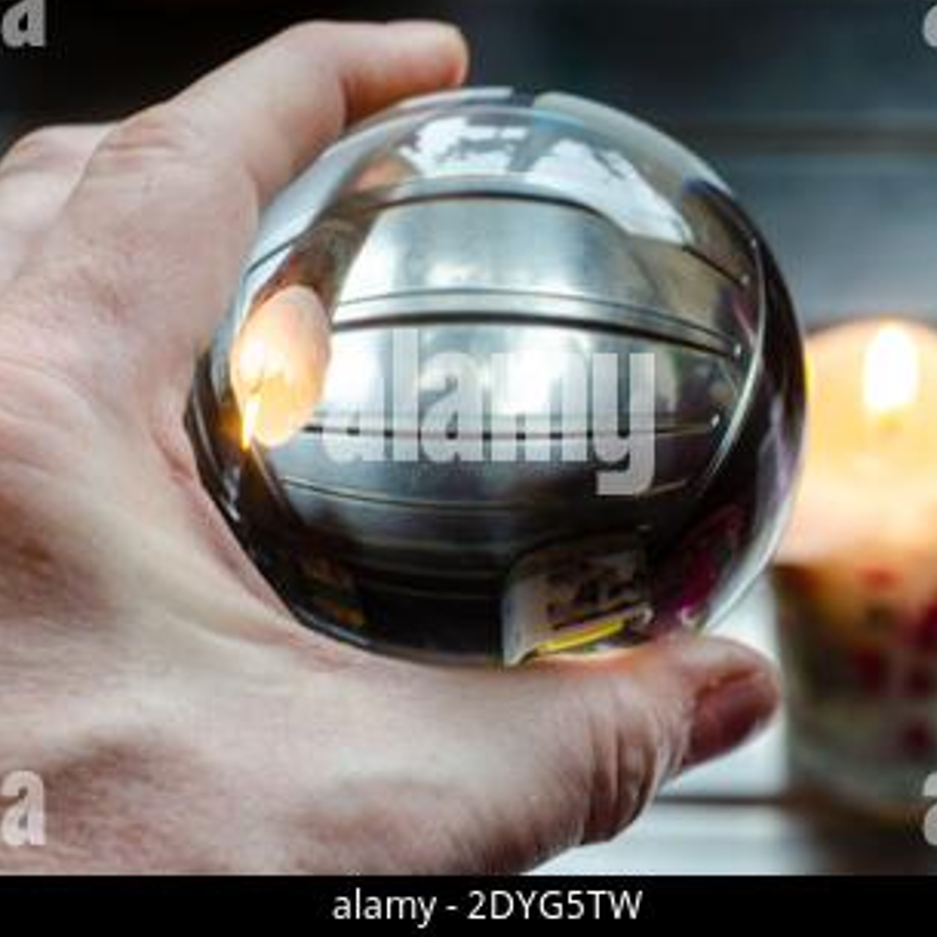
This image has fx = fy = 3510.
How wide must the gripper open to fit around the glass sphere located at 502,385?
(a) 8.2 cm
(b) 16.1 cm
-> a
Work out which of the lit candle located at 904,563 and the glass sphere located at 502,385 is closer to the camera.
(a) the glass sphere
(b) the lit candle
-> a
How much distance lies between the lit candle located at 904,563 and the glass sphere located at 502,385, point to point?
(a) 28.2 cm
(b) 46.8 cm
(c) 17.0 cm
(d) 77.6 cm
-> c
